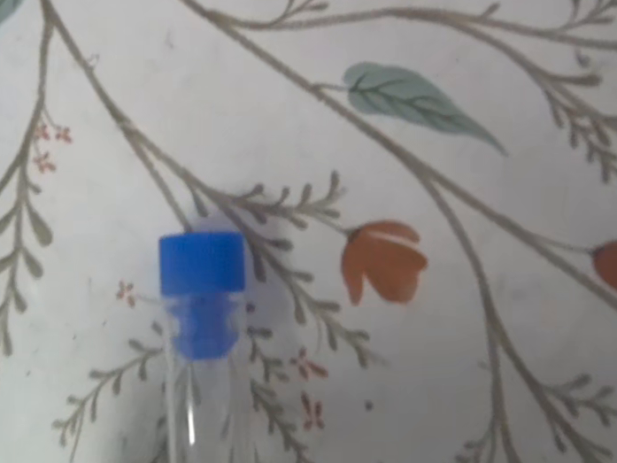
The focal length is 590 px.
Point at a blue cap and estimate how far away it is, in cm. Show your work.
Position in the image: (203, 261)
Edge pixels: (160, 266), (244, 260)
Apparent size = √((244 - 160)² + (266 - 260)²) = 84 px
Physical size ≈ 1.5 cm
Depth = focal length × physical size / apparent size = 590 × 1.5 / 84 = 10.5 cm
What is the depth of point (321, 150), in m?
0.115
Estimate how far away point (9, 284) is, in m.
0.120
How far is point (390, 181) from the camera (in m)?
0.113
